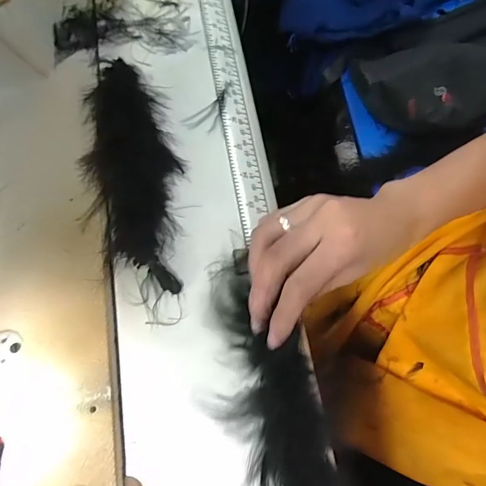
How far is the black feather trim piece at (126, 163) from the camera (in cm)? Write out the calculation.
Opposite edges: (108, 61), (176, 295)
Actual size: about 17.7 cm
Size in the image = sqrt((176 - 108)^2 + (295 - 61)^2) = 244 px
Focal length: about 370 px
Depth = focal length * actual size / size in the image = 370 * 17.7 / 244 = 26.8 cm
